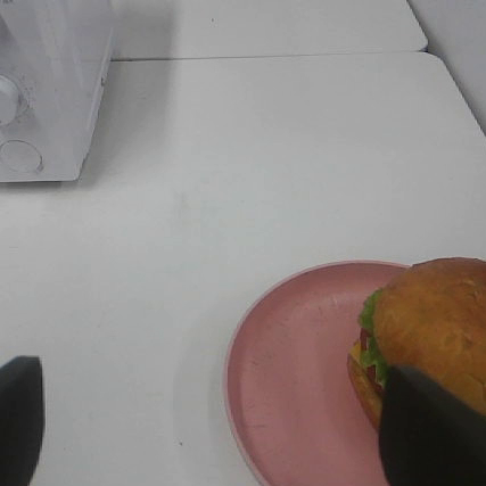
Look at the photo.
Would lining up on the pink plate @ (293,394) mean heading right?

Yes.

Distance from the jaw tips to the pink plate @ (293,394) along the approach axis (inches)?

About 8.6 in.

